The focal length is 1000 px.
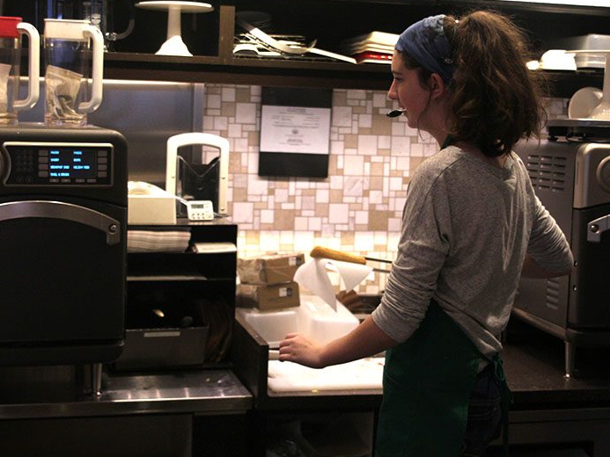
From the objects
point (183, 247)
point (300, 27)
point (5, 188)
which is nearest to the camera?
point (5, 188)

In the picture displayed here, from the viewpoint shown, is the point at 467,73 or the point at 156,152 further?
the point at 156,152

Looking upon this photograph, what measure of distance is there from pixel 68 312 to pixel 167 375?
465mm

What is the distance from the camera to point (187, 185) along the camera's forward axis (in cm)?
304

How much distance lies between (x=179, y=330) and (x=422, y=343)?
3.29 ft

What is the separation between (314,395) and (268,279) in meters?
0.49

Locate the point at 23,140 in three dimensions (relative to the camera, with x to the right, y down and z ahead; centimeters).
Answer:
(-65, -20, 230)

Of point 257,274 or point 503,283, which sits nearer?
point 503,283

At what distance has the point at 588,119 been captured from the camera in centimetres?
277

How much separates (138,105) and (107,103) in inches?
3.7

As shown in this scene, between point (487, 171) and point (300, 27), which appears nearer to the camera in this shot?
point (487, 171)

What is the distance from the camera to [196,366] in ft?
9.21

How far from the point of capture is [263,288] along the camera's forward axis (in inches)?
117

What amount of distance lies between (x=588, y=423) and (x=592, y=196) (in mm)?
633

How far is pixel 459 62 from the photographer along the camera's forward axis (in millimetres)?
1845

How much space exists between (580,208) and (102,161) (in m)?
1.27

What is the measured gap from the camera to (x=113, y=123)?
3.13 metres

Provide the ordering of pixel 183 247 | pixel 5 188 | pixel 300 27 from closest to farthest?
pixel 5 188
pixel 183 247
pixel 300 27

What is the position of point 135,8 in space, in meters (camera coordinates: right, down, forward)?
(-0.52, -0.68, 3.07)

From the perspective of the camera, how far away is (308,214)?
335cm

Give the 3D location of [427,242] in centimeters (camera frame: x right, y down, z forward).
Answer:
(22, 2, 182)

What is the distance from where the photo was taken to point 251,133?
3275mm

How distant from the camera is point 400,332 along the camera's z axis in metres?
1.85
